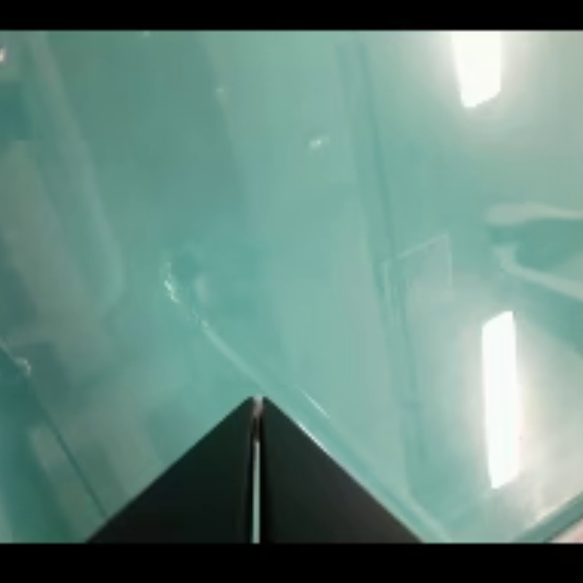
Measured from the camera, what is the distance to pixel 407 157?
1.172 ft

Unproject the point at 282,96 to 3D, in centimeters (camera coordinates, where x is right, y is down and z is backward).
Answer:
(-0.4, -8.3, -31.4)

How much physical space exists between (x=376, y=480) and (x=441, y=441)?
48mm

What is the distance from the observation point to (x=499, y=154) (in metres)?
0.38

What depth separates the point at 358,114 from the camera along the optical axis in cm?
33.5

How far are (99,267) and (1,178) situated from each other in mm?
54

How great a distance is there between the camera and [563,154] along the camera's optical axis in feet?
1.33

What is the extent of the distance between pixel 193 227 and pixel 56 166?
0.07m

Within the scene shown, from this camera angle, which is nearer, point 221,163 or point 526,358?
point 221,163

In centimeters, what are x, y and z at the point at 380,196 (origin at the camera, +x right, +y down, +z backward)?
(4.3, -4.6, -36.0)

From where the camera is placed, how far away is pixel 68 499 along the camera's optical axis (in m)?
0.34

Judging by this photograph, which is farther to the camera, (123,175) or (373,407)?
(373,407)

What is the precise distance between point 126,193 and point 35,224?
0.126 feet

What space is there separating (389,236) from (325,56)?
0.10m

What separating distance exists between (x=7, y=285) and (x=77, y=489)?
0.371ft

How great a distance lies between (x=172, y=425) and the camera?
356 millimetres

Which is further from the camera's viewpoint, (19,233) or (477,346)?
(477,346)

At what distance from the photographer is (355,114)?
33.4 centimetres

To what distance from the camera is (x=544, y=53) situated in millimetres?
372

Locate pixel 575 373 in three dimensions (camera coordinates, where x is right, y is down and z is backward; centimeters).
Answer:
(18.7, 5.5, -49.3)

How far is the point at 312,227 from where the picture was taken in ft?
1.14
